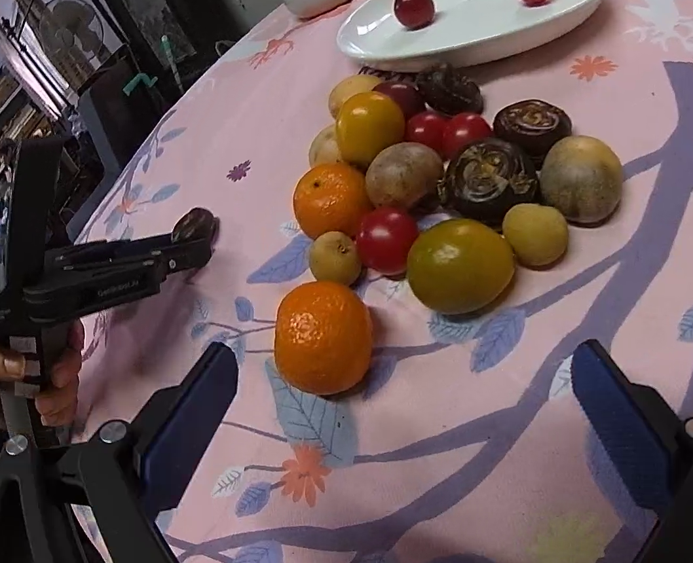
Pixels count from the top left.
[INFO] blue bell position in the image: blue bell not found
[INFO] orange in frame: true
